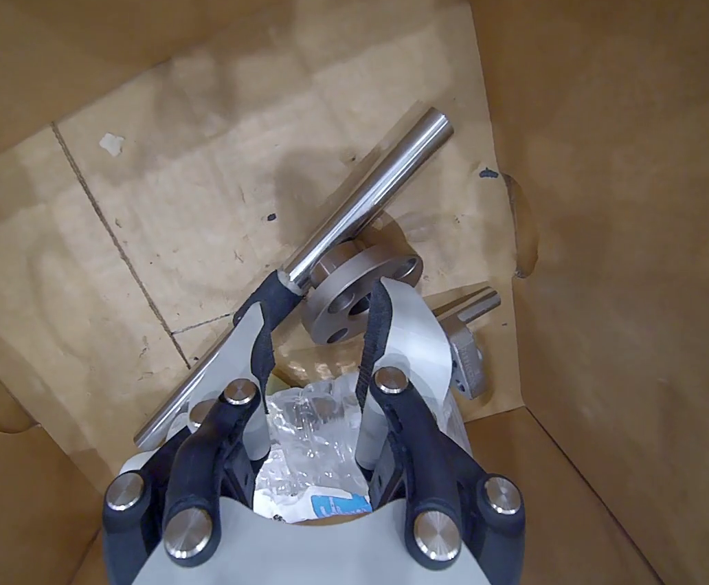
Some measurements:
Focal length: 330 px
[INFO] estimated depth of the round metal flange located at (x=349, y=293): 13.0 cm
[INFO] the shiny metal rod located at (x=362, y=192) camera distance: 13.8 cm
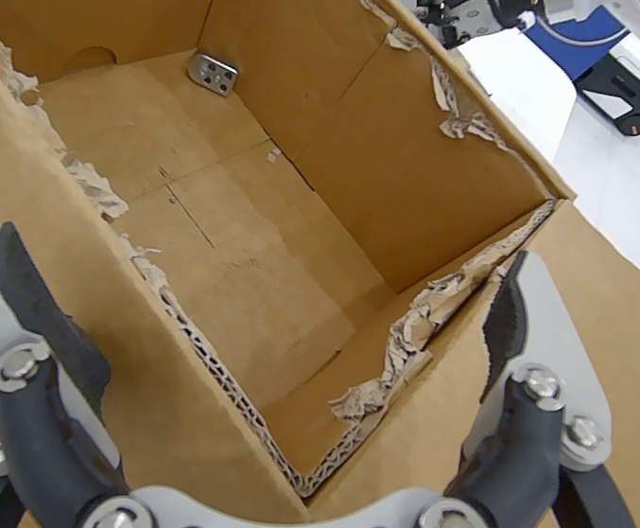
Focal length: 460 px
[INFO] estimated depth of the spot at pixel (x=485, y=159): 31.3 cm
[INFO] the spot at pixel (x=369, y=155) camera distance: 36.0 cm
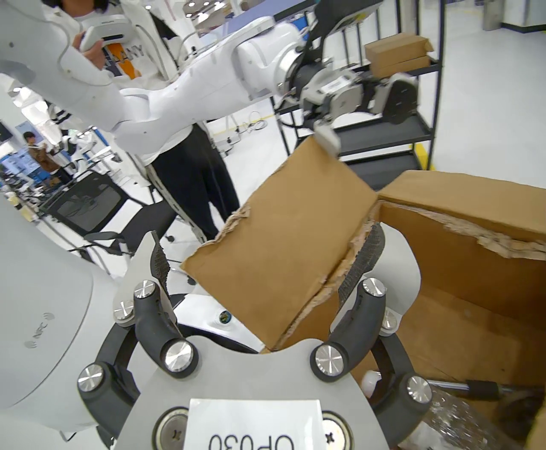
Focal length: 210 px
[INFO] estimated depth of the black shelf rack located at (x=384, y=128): 112.6 cm
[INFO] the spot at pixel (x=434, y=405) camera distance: 21.0 cm
